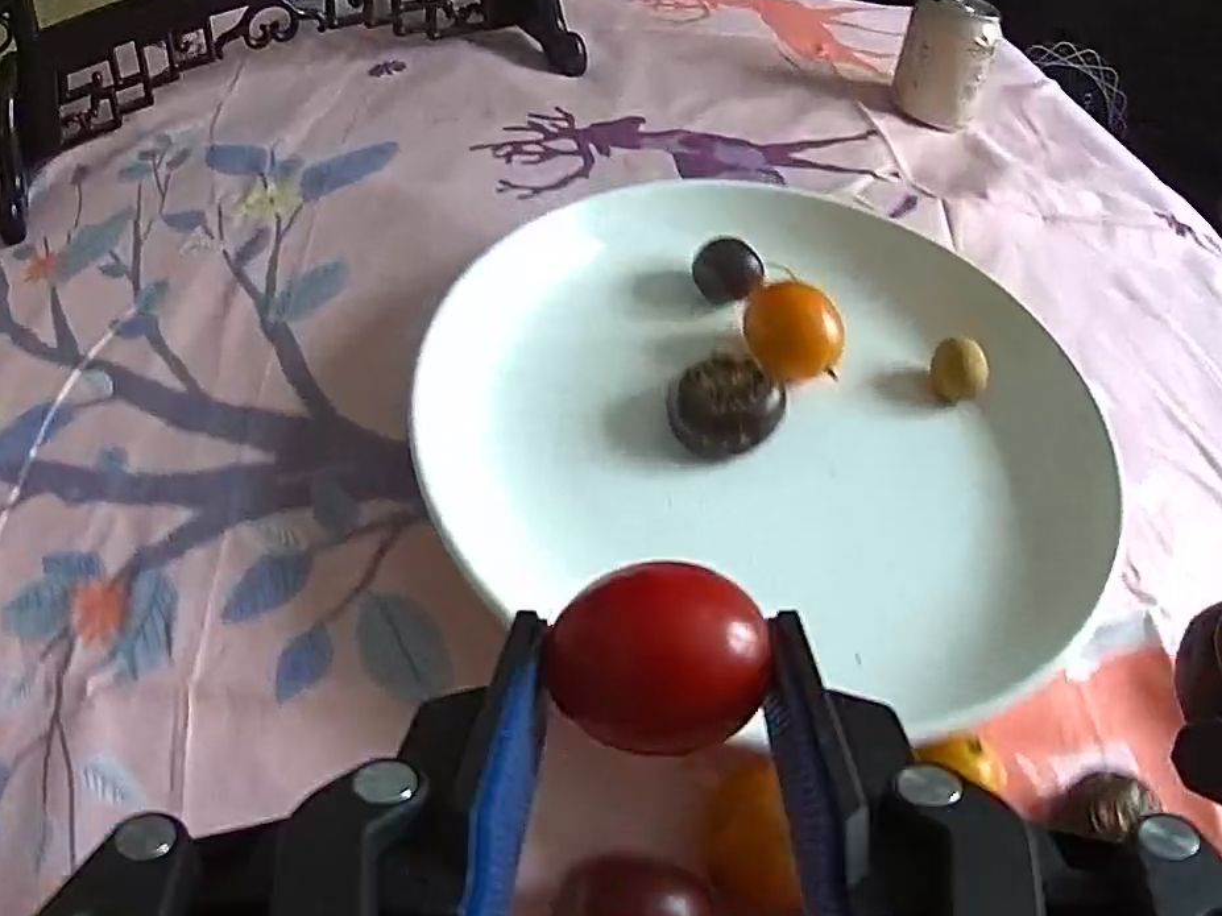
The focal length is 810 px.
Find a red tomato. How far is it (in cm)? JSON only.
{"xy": [655, 657], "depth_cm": 10.6}
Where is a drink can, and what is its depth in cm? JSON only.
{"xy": [956, 32], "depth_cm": 45.7}
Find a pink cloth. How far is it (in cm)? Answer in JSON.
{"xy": [77, 543], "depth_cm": 23.8}
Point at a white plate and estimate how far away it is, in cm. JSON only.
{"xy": [941, 548], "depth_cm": 27.1}
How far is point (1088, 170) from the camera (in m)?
0.485
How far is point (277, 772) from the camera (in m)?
0.199
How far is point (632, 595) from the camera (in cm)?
11.1
